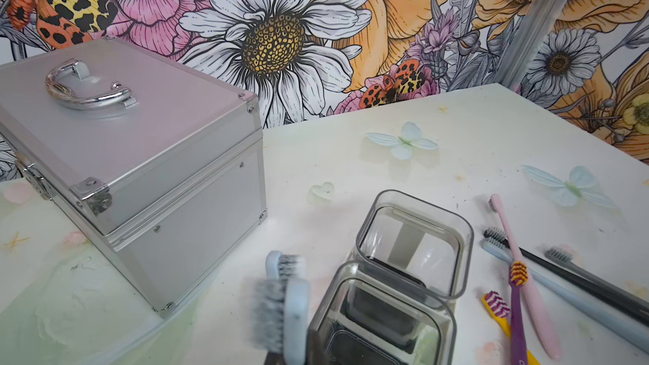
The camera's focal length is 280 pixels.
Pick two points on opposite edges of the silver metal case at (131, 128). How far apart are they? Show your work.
True size ~ 28.2 cm
Endpoints: (54, 51), (241, 238)
Apparent size = sqrt((241 - 54)**2 + (238 - 51)**2) = 264 px
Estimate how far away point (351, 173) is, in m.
0.431
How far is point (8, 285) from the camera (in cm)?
30.0
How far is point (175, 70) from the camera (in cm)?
28.8
